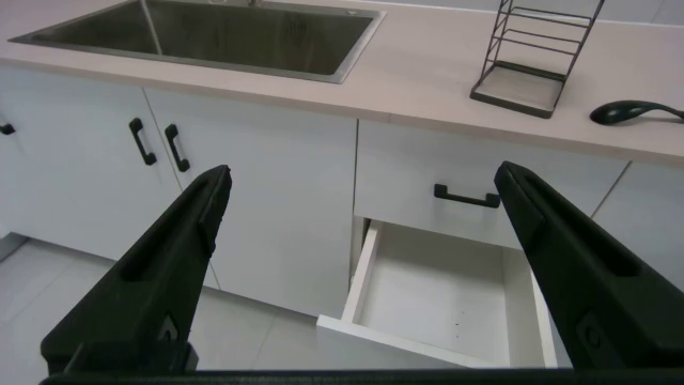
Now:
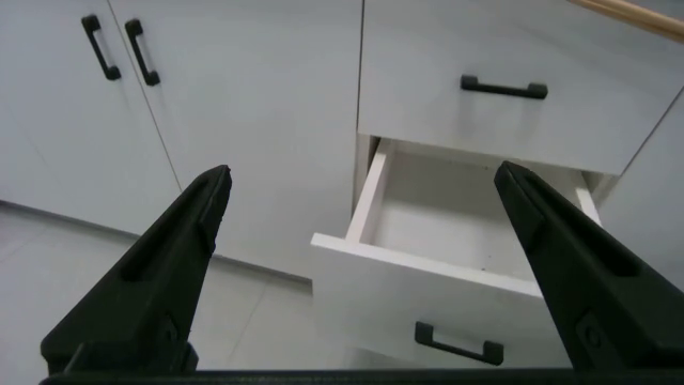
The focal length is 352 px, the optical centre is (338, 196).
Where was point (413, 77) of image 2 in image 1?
[398, 182]
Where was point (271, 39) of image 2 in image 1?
[285, 148]
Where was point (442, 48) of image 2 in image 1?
[421, 166]
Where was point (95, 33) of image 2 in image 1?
[139, 132]
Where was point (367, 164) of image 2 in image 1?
[361, 236]
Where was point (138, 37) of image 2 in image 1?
[175, 138]
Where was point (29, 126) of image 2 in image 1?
[71, 187]
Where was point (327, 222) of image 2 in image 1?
[328, 276]
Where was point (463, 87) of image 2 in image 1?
[435, 195]
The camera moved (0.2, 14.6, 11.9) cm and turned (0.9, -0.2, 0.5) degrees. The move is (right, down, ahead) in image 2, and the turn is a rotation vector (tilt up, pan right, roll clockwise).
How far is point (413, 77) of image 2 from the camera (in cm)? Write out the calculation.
In image 1: (398, 182)
Lens distortion: small
With the camera's turn undone = (398, 182) rotated by (-0.9, 0.2, -0.5) degrees = (399, 187)
Parallax in y = 187 − 77 = 110 px
Pixels from centre = 187 − 196 = -9 px
Depth = (focal length × move down − pixels from centre × move ahead) / parallax = (352 × 14.6 − (-9) × 11.9) / 110 = (5139.2 − (-107.1)) / 110 = 5246.3 / 110 = 47.7 cm
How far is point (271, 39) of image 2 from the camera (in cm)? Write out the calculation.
In image 1: (285, 148)
Lens distortion: small
With the camera's turn undone = (285, 148) rotated by (-0.9, 0.2, -0.5) degrees = (286, 154)
Parallax in y = 154 − 39 = 115 px
Pixels from centre = 154 − 196 = -42 px
Depth = (focal length × move down − pixels from centre × move ahead) / parallax = (352 × 14.6 − (-42) × 11.9) / 115 = (5139.2 − (-499.8)) / 115 = 5639 / 115 = 49.0 cm
